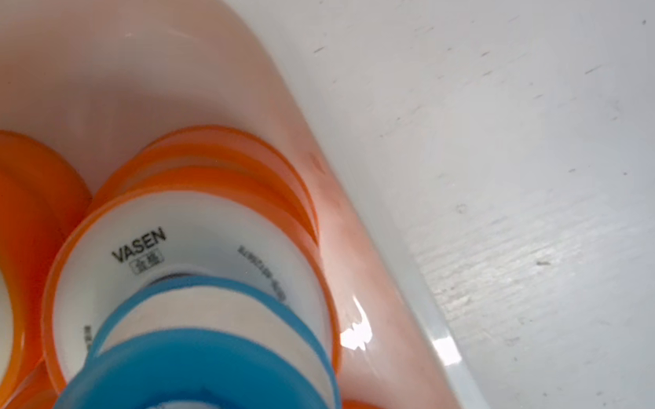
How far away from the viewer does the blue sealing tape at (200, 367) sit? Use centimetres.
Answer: 8.2 centimeters
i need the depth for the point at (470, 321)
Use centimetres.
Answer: 18.9 centimeters
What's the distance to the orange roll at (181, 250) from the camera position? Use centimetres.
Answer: 12.0 centimeters
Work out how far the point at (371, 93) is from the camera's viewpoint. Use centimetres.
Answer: 16.7 centimeters
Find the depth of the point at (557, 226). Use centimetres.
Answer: 18.4 centimeters
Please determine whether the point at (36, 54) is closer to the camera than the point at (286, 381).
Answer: No
